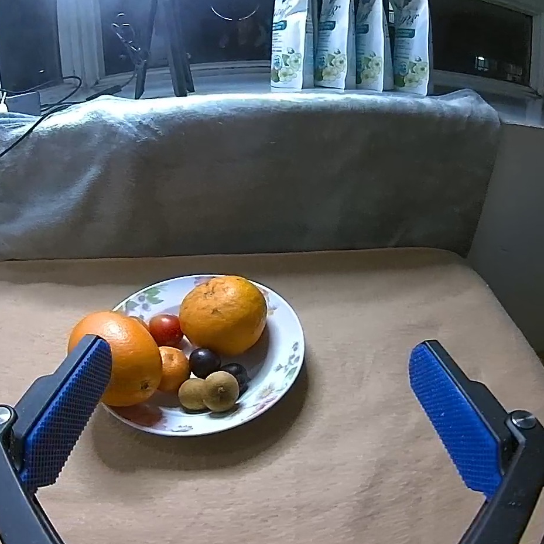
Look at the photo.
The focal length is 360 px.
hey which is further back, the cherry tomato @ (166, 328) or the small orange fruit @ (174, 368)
the cherry tomato
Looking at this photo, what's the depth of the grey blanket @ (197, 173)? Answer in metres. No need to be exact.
0.37 m
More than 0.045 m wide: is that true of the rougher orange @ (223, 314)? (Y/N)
Y
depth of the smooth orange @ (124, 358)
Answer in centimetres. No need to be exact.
21 cm
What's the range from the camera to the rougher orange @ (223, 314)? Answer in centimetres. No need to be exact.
27 cm
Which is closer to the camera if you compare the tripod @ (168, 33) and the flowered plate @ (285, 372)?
the flowered plate
